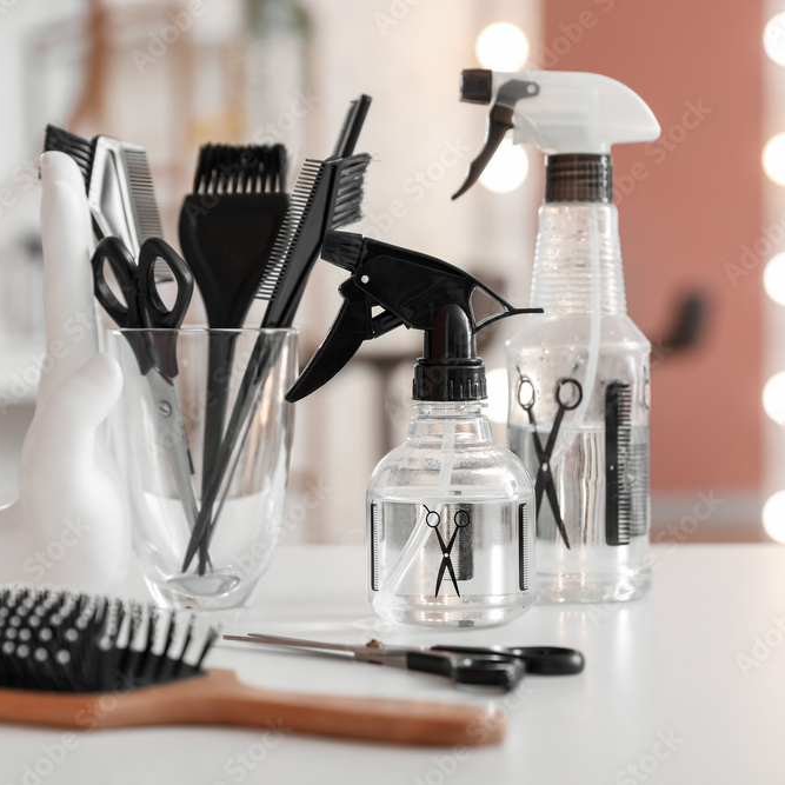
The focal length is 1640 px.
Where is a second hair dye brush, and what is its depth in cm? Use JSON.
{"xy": [284, 297], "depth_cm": 70.2}
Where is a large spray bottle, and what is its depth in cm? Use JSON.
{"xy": [577, 333], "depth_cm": 74.2}
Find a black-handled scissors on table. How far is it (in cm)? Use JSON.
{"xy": [416, 658], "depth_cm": 62.0}
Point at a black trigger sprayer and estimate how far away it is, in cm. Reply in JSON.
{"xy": [443, 451], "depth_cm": 68.0}
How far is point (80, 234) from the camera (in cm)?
71.6
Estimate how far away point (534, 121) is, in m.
0.745
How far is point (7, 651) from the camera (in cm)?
56.4
